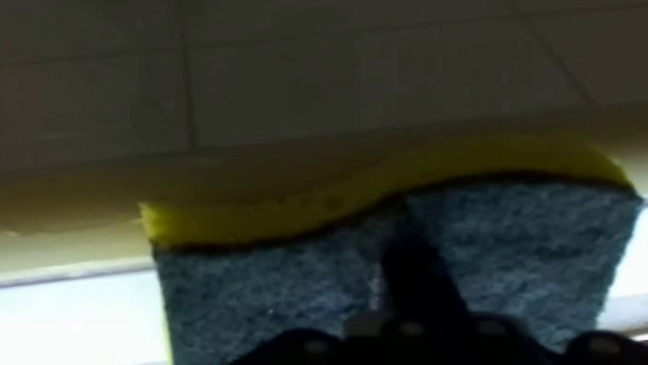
Length of the straight line joining the blue-and-yellow sponge at x=517, y=250 and the spot at pixel x=313, y=244, in cm?

The distance is about 5.0 centimetres.

i need the depth for the blue-and-yellow sponge at x=517, y=250
In cm, please.

16.6 centimetres.

Quick one: depth of the spot at pixel x=542, y=235, in cm?

The spot at pixel x=542, y=235 sits about 16.4 centimetres away.

whats closer to the camera the spot at pixel x=128, y=343 or the spot at pixel x=391, y=234

It's the spot at pixel x=391, y=234.

